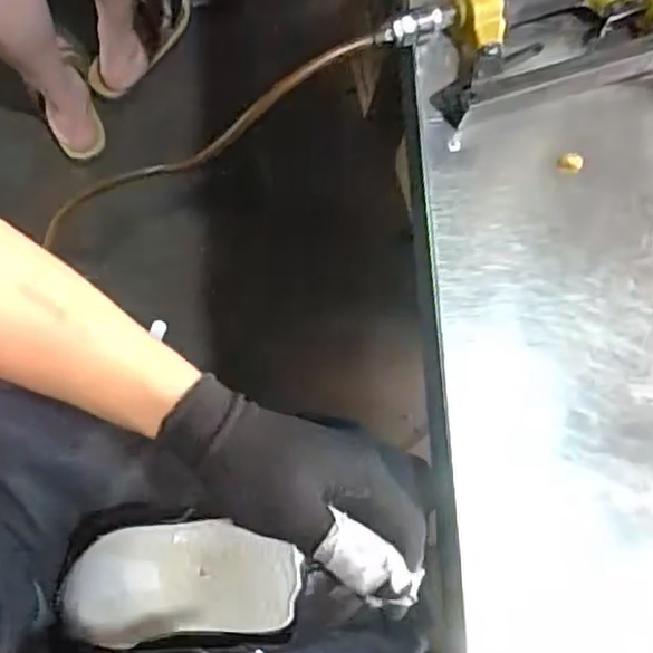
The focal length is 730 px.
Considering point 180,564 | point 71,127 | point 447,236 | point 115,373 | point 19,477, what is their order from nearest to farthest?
point 115,373 < point 180,564 < point 19,477 < point 447,236 < point 71,127

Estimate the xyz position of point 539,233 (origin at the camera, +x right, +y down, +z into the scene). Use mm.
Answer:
(149, -62, 561)

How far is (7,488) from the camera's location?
48.5 centimetres

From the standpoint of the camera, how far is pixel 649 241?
0.567 meters

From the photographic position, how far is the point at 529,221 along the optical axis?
22.20 inches

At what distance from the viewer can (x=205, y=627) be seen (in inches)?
14.90

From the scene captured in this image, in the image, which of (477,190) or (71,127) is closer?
(477,190)

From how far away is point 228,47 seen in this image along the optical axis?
172.0 cm

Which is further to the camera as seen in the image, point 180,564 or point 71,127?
point 71,127

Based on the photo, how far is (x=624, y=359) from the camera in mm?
534

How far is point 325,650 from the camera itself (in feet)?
1.512

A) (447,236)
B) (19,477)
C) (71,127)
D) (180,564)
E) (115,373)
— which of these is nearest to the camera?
(115,373)

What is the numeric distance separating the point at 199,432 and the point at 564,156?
37.0 centimetres

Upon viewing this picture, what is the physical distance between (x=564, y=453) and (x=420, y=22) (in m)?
0.326

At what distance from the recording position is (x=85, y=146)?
4.211 feet

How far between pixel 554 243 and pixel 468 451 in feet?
0.537

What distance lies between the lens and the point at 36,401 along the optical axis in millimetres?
525

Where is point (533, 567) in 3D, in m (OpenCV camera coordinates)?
(0.135, 0.163, 0.490)

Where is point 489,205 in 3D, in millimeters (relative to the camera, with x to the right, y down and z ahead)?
(114, -83, 567)

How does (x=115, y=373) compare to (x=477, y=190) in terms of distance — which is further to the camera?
(x=477, y=190)

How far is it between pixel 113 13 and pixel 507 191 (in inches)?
34.52

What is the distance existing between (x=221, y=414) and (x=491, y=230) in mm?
283

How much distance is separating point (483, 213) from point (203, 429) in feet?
0.992
